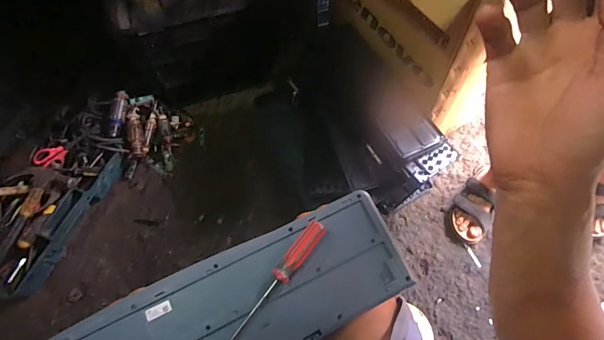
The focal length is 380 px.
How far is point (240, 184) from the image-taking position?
1.053 metres

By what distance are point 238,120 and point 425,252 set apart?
2.090 feet

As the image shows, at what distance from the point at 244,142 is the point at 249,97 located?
0.140m

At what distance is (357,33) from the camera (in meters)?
1.013

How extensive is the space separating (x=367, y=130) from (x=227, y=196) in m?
0.411

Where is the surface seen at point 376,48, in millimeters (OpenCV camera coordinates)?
(189, -305, 948)

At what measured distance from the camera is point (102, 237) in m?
0.956

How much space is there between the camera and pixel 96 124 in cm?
103.5

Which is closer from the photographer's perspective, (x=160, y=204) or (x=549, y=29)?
(x=549, y=29)

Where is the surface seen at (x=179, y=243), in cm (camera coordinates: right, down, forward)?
(-29.2, 17.8, 95.6)

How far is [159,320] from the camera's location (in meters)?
0.468

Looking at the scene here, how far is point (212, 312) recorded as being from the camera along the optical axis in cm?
47.1

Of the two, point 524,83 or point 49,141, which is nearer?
point 524,83

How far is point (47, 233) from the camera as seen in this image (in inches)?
35.89

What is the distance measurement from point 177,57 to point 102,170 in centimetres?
33.6

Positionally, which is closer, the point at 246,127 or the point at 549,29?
the point at 549,29

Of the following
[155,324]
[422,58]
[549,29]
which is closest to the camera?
[549,29]

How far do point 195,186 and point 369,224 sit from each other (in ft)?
2.167

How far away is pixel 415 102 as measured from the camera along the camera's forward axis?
87.4cm

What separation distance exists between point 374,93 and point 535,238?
721mm

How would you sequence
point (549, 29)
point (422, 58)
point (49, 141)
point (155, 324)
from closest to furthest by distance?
point (549, 29)
point (155, 324)
point (422, 58)
point (49, 141)

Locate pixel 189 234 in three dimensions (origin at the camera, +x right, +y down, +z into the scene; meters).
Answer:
(-0.275, 0.158, 0.976)

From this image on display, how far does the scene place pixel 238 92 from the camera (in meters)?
1.148
